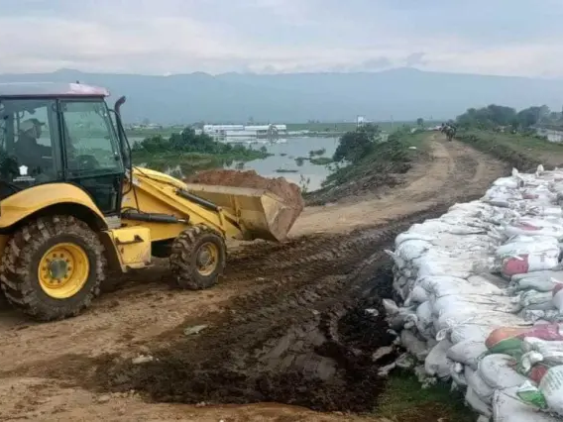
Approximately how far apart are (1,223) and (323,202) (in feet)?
30.4

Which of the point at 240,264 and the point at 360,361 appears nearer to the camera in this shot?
the point at 360,361

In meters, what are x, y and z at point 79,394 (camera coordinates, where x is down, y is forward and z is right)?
(1.26, 4.75, -1.39)

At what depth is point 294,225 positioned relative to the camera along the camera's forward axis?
1105 cm

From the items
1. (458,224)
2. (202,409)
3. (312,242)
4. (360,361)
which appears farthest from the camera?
(312,242)

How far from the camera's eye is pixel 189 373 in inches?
205

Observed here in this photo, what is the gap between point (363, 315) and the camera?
684 cm

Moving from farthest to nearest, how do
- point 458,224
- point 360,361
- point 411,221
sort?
1. point 411,221
2. point 458,224
3. point 360,361

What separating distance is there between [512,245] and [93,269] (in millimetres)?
3799

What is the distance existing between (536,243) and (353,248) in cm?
351

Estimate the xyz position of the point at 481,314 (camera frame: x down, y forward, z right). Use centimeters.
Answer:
(75, 503, 145)

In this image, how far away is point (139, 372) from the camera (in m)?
5.19

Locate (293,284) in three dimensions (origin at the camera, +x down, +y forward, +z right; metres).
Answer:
(0.82, 7.68, 0.14)

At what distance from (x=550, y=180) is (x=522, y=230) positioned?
4374mm

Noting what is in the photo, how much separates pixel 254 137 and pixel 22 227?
2541 inches

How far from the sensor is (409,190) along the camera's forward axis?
15074 millimetres

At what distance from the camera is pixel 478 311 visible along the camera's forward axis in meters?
5.09

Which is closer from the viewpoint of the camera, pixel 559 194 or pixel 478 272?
pixel 478 272

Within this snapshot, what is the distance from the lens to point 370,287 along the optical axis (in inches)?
304

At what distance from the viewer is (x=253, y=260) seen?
341 inches

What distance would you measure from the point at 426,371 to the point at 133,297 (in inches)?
126

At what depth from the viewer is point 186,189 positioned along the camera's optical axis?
7.84 meters

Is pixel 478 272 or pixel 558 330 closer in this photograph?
pixel 558 330
